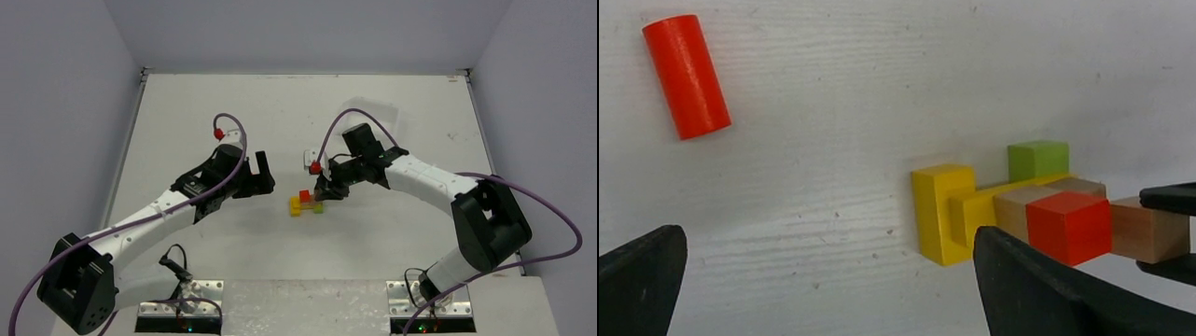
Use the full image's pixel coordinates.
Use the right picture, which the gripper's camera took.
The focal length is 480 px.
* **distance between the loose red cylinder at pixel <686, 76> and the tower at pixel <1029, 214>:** 0.166 m
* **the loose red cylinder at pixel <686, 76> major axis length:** 0.050 m
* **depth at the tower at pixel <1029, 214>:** 0.222 m
